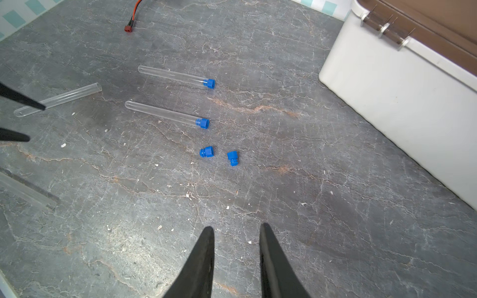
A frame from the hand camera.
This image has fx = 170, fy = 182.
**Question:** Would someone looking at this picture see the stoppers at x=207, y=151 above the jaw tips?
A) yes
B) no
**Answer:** A)

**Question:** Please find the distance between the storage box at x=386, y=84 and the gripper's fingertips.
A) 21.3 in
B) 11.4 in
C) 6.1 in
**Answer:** B)

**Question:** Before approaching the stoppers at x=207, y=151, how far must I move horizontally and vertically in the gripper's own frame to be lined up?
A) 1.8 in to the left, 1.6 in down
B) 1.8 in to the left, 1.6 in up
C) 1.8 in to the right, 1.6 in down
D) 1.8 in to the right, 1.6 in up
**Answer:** A)

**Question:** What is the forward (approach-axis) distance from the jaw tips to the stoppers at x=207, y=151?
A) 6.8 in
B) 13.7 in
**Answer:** A)

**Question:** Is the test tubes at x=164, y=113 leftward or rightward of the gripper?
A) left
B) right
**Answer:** A)

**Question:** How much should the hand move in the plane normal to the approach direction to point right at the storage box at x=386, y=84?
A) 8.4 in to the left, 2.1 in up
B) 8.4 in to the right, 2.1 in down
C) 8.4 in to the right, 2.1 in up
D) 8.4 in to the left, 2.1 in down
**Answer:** C)

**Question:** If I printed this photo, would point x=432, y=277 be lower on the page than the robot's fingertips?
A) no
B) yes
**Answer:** B)

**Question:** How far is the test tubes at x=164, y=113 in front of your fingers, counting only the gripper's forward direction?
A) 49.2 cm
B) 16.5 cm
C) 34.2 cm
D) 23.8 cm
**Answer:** D)

